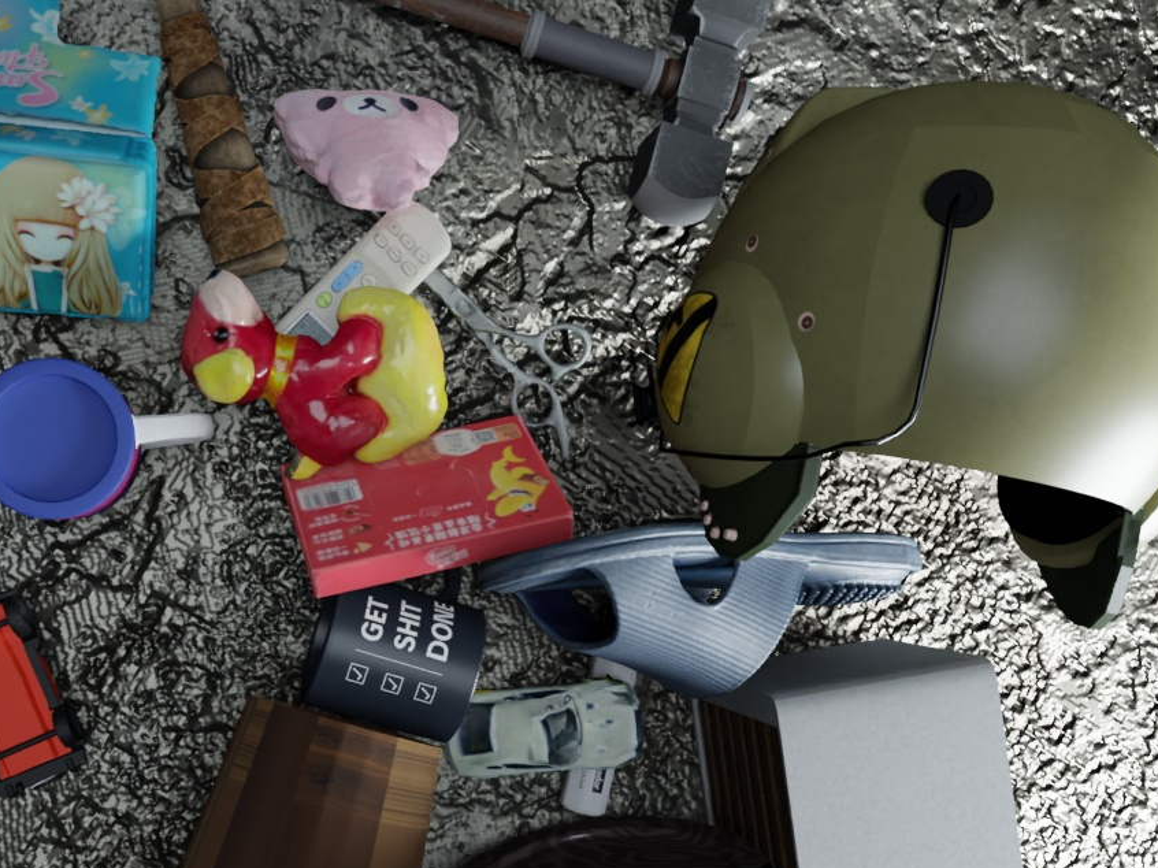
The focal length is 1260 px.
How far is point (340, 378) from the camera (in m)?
0.60
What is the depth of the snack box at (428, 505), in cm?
64.2
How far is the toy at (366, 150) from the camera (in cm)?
64.3
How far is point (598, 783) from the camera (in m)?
0.67
